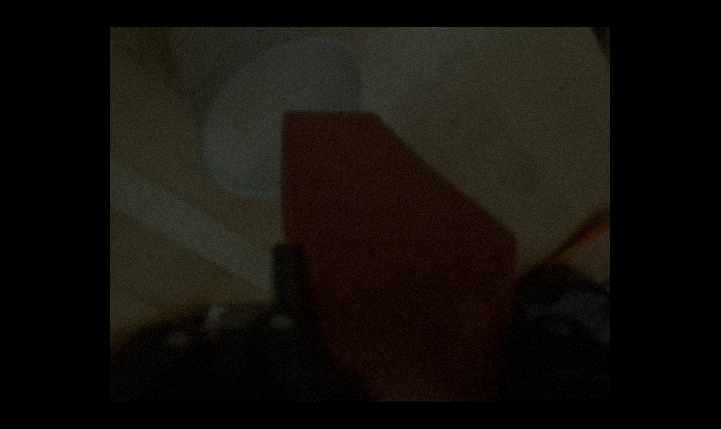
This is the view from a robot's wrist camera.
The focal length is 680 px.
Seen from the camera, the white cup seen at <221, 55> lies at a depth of 27.9 cm.
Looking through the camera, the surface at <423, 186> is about 16.8 cm away.
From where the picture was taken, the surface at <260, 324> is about 12.4 cm away.
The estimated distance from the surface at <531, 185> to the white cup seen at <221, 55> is 35.4 cm.
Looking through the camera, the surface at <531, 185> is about 57.2 cm away.
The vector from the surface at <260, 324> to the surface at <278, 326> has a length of 0.4 cm.
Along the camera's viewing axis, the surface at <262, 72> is 27.7 cm out.
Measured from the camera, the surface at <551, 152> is 55.5 cm away.
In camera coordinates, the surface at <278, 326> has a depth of 12.3 cm.
